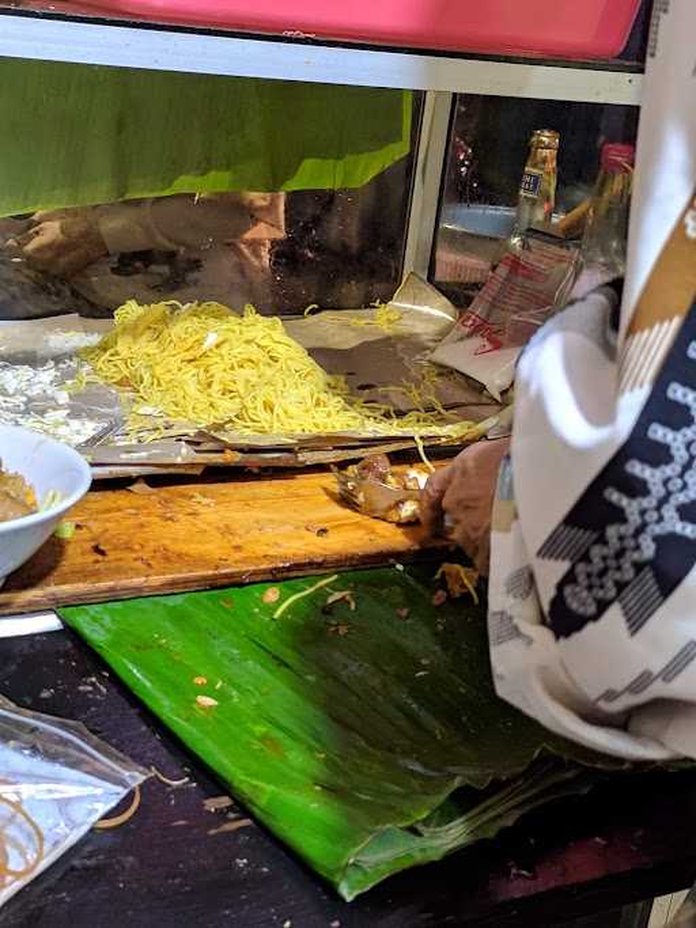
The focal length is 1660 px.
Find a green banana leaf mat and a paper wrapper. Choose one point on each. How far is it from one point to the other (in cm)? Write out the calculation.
Green banana leaf mat: pixel (341, 714), depth ≈ 105.1 cm
Paper wrapper: pixel (509, 314), depth ≈ 156.9 cm
Difference across the image ≈ 33.8 cm
Depth difference = 156.9 - 105.1 = 51.8 cm
Distance = √(difference across the image² + depth difference²) = √(33.8² + 51.8²) = 61.9 cm
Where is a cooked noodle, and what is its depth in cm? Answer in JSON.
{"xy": [237, 377], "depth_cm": 147.0}
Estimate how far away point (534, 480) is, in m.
0.89
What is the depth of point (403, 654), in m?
1.11
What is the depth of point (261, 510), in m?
1.28
